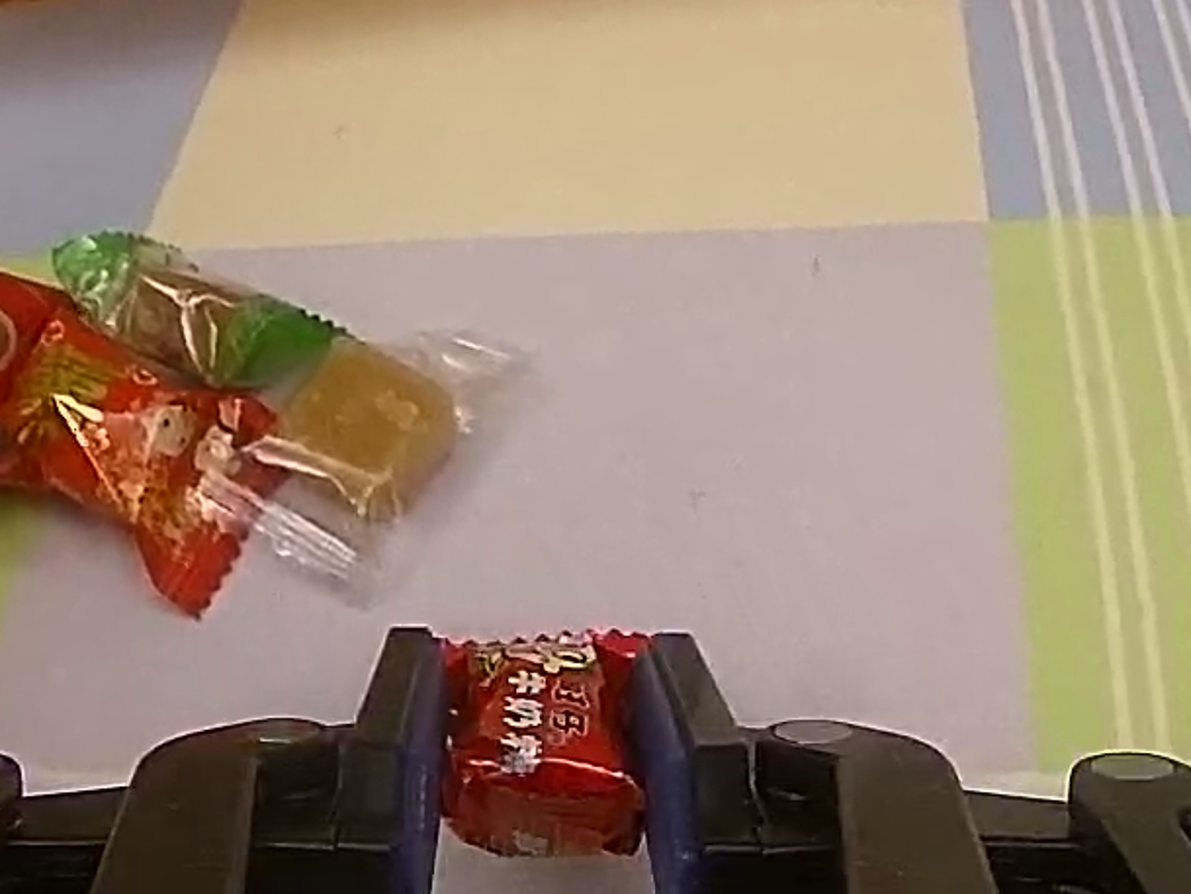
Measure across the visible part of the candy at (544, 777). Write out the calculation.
Real size: about 2.0 cm
Edge pixels: (543, 856), (546, 635)
Size in the image = sqrt((546 - 543)^2 + (856 - 635)^2) = 221 px
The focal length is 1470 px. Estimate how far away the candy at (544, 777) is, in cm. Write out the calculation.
Distance = focal length * real size / size in the image = 1470 * 2.0 / 221 = 13.3 cm
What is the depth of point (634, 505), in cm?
20.7
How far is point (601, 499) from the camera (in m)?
0.208
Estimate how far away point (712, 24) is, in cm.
27.4
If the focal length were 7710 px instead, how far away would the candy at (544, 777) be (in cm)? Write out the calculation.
Distance = focal length * real size / size in the image = 7710 * 2.0 / 221 = 69.8 cm
